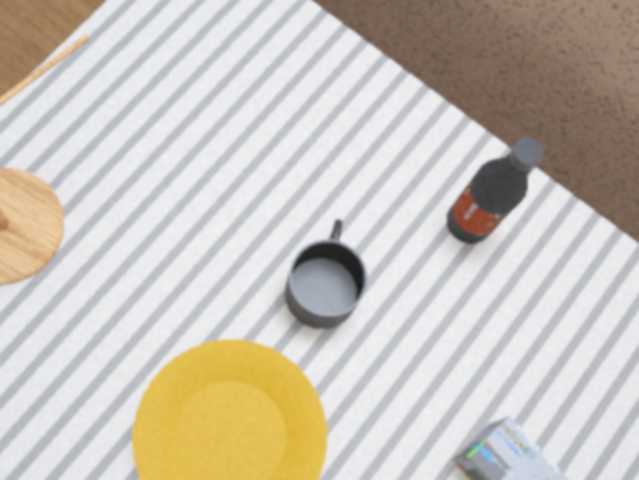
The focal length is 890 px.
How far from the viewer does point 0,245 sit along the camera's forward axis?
1.04m

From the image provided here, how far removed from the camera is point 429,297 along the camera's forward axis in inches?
43.02

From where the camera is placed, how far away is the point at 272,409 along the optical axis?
3.382ft

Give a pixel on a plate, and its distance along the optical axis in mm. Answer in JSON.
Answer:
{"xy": [229, 438], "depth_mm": 1017}

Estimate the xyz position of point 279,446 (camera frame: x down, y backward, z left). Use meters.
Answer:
(0.235, -1.020, 0.046)

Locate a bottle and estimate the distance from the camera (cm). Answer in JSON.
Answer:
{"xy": [493, 193], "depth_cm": 97.2}

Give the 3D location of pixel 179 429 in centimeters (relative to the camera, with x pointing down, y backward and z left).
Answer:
(21.5, -101.4, 16.0)

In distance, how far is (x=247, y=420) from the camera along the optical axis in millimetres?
1024

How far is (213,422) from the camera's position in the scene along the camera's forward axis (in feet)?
3.35

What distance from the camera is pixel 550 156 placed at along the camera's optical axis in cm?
136.5

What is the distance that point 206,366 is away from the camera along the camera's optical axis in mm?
1030

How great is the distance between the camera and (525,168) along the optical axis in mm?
912
